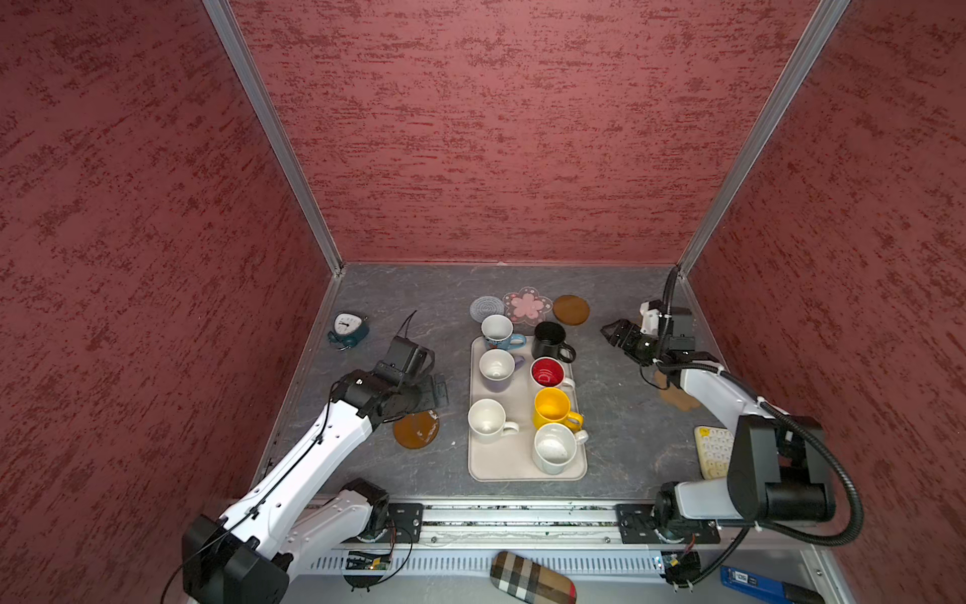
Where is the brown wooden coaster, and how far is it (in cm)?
(571, 310), 111.7 cm
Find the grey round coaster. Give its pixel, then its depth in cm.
(481, 307), 111.9 cm
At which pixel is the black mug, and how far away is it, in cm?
(548, 335), 95.4 cm
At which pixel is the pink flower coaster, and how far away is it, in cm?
(529, 306), 112.7 cm
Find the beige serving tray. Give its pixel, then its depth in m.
(529, 426), 0.877 m
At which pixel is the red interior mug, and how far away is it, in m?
(546, 371), 0.956 m
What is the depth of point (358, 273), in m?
1.223
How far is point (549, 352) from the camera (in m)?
0.976
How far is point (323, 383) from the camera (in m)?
0.965
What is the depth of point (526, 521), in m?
0.774
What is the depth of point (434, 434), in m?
0.875
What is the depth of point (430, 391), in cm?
70.3
